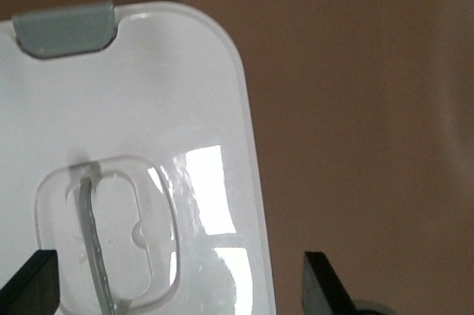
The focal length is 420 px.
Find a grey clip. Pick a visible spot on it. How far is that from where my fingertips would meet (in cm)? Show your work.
Where the fingertips would meet: at (180, 274), depth: about 16.4 cm
Grey clip: at (71, 30), depth: about 26.8 cm
Ahead = object depth - fingertip depth = 26.8 - 16.4 = 10.4 cm
Right of the fingertips: about -7.7 cm
Down from the fingertips: about -11.9 cm
Total distance = sqrt(ahead^2 + right^2 + down^2) = sqrt(10.4^2 + (-7.7)^2 + (-11.9)^2) = 17.6 cm
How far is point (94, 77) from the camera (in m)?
0.279
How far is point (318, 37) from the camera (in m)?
0.471
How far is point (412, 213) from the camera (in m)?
0.529
